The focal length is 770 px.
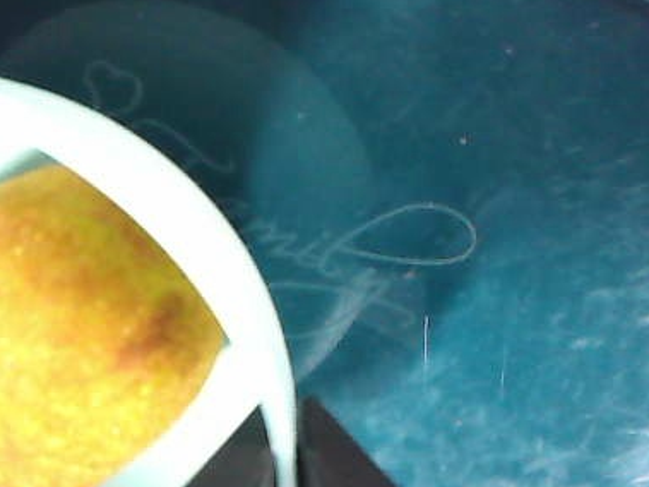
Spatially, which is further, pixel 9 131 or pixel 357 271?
pixel 357 271

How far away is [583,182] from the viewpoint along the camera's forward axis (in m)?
0.143

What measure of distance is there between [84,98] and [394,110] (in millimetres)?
60

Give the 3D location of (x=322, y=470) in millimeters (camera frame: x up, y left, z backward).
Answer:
(-29, 0, -97)

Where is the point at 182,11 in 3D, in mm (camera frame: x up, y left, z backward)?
(43, 26, -141)

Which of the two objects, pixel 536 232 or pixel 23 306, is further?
pixel 536 232

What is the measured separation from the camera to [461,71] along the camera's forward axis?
13.9cm

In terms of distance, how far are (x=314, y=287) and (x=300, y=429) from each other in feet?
0.162

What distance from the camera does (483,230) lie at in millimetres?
149

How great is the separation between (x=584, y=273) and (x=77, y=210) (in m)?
0.093

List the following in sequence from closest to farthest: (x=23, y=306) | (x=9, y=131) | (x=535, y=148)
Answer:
(x=9, y=131)
(x=23, y=306)
(x=535, y=148)

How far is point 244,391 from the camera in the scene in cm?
14.3

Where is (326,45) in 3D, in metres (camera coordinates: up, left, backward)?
(0.036, 0.000, -0.140)

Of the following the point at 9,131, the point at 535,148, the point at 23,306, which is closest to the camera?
the point at 9,131

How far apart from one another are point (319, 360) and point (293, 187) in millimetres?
38

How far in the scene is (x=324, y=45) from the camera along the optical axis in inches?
5.53

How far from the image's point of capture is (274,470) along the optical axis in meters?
0.107

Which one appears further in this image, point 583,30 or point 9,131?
point 583,30

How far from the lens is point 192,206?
0.356 ft

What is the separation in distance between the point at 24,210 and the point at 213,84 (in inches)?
1.75

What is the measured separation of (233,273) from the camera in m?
0.106

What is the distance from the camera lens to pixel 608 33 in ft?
0.440

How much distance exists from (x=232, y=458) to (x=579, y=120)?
8.5 cm
